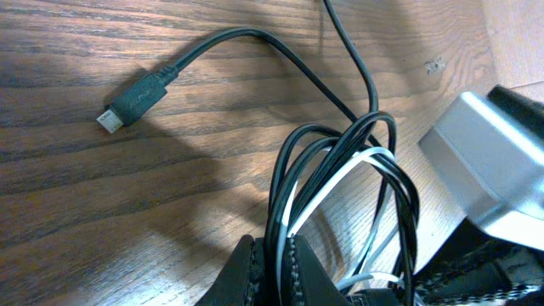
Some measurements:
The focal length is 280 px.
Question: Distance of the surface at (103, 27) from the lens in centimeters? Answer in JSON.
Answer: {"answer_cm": 10.5}

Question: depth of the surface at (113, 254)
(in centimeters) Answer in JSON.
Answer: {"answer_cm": 9.8}

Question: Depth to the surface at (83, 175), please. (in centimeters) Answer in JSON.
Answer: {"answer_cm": 9.5}

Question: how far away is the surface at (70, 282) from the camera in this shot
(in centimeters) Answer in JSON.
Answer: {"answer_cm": 8.9}

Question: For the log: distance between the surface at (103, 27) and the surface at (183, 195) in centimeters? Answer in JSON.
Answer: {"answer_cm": 7.3}

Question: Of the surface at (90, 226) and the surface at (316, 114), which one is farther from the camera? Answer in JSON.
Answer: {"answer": "surface at (316, 114)"}

